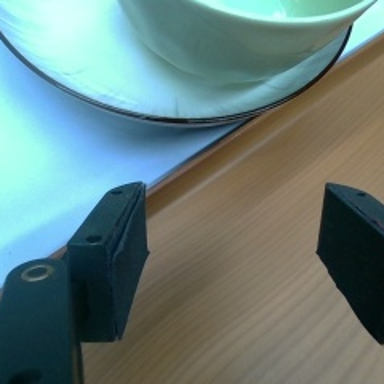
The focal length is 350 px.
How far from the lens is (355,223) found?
82 mm

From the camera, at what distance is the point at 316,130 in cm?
17.9

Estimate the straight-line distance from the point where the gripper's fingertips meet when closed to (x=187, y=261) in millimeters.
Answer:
44

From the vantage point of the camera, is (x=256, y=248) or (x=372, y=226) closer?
(x=372, y=226)

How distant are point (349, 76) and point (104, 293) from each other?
0.182m

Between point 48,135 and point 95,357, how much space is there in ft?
0.323

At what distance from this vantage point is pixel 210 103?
16.6 cm

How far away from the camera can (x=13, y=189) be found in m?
0.151

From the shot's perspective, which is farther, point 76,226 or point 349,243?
point 76,226

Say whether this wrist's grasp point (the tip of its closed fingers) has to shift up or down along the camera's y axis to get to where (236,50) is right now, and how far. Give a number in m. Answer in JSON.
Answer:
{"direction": "up", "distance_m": 0.061}

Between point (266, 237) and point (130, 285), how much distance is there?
8.7 cm

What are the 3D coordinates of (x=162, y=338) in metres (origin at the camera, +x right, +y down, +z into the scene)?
(-0.012, 0.058, 0.137)

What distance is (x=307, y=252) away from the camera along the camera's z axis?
0.513 ft

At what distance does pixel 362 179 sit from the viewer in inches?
6.79

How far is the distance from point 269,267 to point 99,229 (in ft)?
0.319

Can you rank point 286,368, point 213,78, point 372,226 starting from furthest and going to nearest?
point 213,78 > point 286,368 > point 372,226

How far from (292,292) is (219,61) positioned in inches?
4.02

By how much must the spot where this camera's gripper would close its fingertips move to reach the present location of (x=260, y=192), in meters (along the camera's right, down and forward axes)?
(0.020, -0.007, 0.050)

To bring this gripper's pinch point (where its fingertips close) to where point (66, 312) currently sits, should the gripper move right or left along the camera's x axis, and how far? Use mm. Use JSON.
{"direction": "left", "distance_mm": 33}

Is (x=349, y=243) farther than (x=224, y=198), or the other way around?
(x=224, y=198)

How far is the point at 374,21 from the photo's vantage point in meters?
0.213

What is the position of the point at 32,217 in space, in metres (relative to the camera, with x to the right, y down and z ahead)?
(-0.067, 0.011, 0.149)

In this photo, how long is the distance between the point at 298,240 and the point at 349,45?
0.413ft

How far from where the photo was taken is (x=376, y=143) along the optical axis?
181 mm

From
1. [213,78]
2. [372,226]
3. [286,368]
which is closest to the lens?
[372,226]

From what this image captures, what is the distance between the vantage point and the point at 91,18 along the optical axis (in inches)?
7.01

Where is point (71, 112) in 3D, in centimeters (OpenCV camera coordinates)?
(-5.8, -3.8, 16.7)
